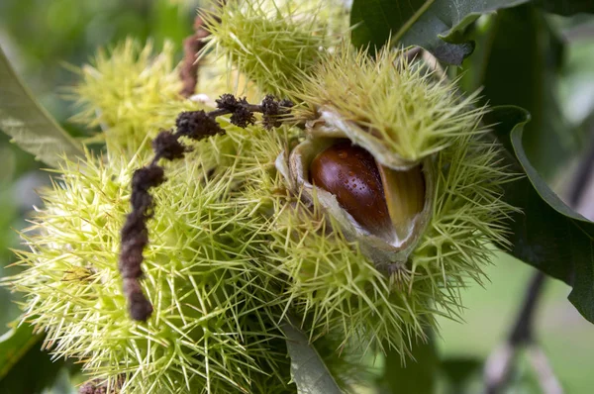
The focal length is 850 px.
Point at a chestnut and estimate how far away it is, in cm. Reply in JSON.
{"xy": [353, 184], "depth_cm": 22.0}
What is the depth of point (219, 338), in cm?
21.7
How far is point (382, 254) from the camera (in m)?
0.215
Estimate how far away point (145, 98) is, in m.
0.264
